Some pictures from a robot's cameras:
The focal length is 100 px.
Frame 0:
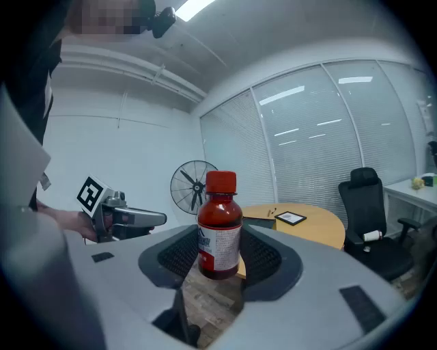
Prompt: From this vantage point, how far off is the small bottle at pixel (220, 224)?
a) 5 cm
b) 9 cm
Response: b

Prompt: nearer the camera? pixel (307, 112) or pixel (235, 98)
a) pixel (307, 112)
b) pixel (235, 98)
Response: a

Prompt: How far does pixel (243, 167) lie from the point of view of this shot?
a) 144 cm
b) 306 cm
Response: a

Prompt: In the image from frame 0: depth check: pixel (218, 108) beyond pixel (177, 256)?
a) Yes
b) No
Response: a

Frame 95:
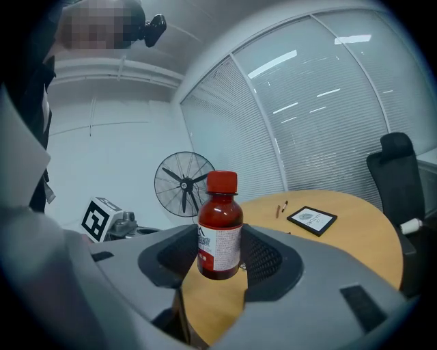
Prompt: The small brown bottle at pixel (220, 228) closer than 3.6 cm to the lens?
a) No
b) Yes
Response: a

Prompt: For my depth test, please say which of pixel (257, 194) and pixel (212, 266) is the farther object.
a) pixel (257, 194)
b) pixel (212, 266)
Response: a

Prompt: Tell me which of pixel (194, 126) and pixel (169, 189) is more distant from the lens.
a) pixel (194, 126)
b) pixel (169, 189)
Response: a

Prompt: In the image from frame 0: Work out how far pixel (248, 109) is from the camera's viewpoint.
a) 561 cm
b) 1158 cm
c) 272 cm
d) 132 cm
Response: d

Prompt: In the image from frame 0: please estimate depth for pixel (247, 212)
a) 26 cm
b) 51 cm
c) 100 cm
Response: c

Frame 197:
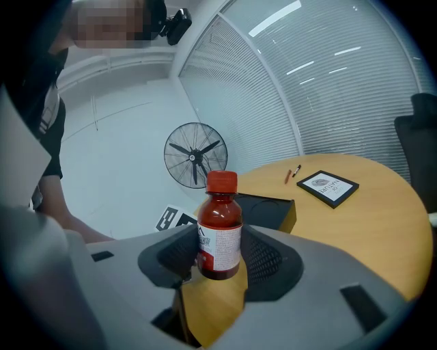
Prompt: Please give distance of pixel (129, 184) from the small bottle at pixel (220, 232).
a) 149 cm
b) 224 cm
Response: a

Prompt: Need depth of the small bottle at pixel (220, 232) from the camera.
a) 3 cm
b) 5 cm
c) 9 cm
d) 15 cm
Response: c

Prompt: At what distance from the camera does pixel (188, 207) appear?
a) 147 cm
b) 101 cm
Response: a

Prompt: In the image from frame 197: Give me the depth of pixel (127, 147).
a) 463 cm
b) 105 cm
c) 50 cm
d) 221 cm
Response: b

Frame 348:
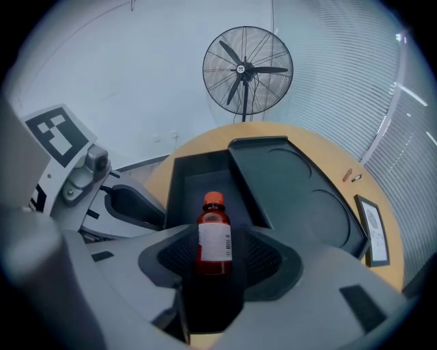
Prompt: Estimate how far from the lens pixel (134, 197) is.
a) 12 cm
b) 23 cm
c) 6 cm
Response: a

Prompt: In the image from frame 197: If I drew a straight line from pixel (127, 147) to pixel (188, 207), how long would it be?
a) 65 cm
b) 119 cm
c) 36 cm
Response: b

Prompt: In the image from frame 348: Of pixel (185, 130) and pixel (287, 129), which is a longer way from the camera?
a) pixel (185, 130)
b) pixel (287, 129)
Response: a

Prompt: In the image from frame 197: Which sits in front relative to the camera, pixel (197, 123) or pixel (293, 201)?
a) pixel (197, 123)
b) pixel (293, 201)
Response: b

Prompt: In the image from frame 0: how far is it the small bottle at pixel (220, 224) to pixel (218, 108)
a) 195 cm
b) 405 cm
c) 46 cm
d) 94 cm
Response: a

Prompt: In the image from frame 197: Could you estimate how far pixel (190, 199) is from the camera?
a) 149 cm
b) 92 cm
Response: a

